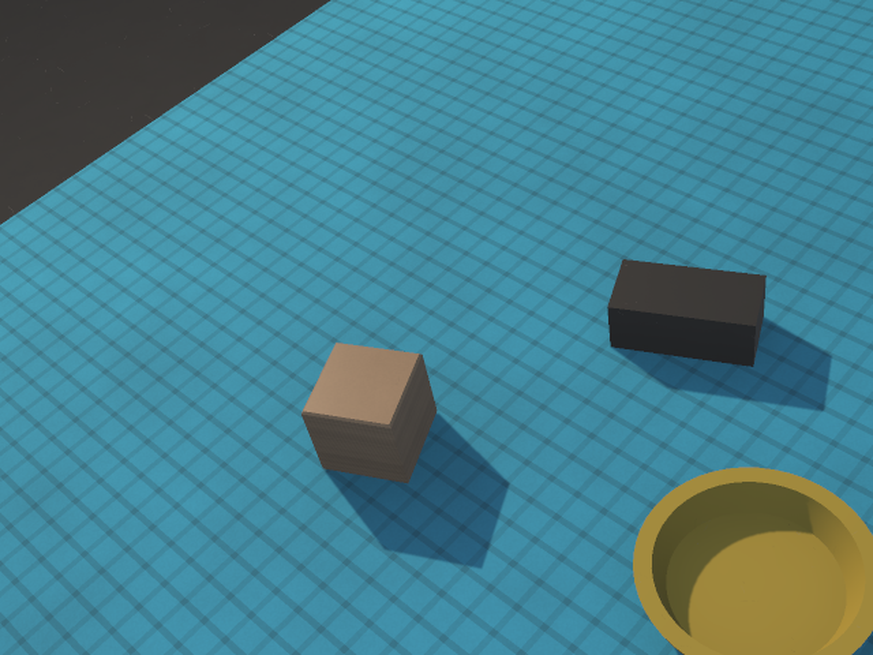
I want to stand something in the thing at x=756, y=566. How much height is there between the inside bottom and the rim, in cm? 1 centimeter.
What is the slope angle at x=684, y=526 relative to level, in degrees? 68°.
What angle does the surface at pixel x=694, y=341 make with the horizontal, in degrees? 90°.
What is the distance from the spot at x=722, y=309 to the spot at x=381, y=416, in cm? 11 centimeters.
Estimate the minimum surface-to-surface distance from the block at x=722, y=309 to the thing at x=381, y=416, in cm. 6 centimeters.
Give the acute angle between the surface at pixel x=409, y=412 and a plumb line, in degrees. 0°.
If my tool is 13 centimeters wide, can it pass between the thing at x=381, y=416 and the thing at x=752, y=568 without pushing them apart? No.
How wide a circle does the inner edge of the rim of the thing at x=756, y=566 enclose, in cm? 5 centimeters.
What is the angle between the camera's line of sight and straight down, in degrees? 44°.
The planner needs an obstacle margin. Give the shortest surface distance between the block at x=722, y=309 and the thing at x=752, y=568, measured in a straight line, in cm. 5 centimeters.
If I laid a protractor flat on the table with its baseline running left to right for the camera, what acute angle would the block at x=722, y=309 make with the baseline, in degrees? 19°.
